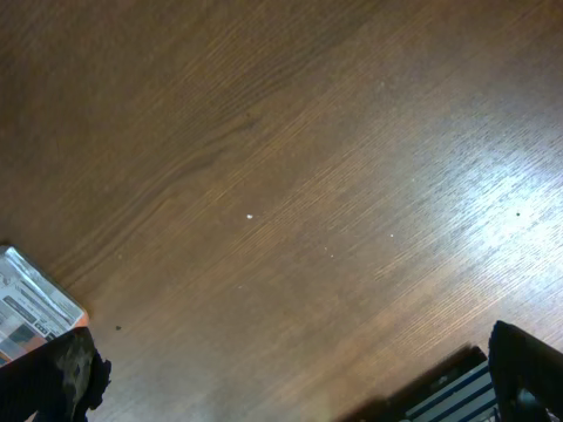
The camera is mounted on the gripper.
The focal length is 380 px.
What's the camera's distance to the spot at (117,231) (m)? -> 0.357 metres
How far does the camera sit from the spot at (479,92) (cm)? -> 32.3 centimetres
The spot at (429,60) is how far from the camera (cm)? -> 31.5 centimetres
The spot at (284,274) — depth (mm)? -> 370 millimetres
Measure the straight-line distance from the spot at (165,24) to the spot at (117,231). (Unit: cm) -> 18.9 centimetres
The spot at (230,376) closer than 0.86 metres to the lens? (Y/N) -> Y
